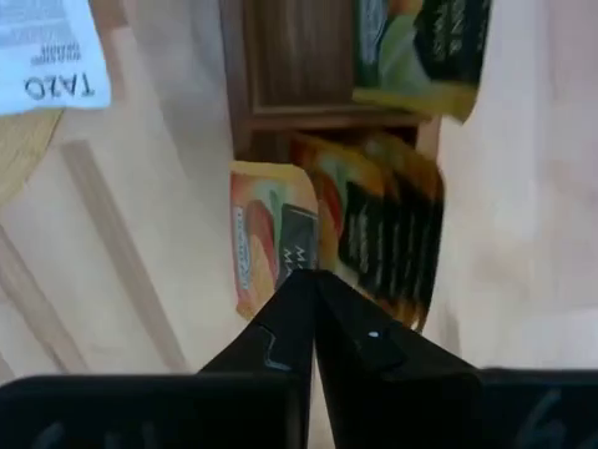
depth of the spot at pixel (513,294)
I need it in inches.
About 9.4 in.

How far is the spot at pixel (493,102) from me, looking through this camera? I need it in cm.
About 19.5 cm.

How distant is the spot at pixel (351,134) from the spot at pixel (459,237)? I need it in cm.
About 10.3 cm.

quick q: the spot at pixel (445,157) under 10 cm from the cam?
No.

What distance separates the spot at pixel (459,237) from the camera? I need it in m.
About 0.224 m.

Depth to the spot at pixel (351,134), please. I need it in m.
About 0.157 m.

